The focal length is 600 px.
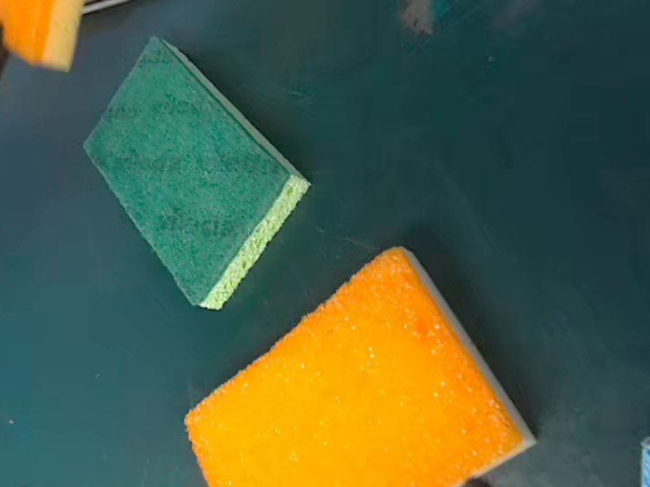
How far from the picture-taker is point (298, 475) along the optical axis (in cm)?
22.8

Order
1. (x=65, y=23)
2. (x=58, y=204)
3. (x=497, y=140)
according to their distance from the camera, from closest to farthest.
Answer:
(x=497, y=140), (x=65, y=23), (x=58, y=204)

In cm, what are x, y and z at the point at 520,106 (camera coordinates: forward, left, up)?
(22.4, -6.7, 4.7)

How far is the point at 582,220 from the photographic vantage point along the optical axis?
0.693ft

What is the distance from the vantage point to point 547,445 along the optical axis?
0.210m

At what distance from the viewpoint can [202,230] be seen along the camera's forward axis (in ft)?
0.859

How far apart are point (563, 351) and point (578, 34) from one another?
10.0 centimetres

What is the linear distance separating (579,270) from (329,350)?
8.7 centimetres

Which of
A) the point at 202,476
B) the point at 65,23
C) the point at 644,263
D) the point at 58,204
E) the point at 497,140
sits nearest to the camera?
the point at 644,263

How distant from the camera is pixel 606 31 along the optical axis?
0.701 feet

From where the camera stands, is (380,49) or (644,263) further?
(380,49)

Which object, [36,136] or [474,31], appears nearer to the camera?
[474,31]

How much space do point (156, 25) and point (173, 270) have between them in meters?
0.139

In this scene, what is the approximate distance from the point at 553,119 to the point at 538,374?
8.0cm

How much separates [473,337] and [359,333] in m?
0.039

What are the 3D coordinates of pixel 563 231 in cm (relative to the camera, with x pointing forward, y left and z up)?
(21.4, -7.7, 0.5)

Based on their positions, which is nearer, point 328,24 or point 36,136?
point 328,24

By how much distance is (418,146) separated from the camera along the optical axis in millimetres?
240

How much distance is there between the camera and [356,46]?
25.8 cm

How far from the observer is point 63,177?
34.4 cm

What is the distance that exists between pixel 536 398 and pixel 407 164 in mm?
89

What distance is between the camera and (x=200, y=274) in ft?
0.852

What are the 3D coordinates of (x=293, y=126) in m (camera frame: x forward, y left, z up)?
(0.268, 0.016, 0.051)
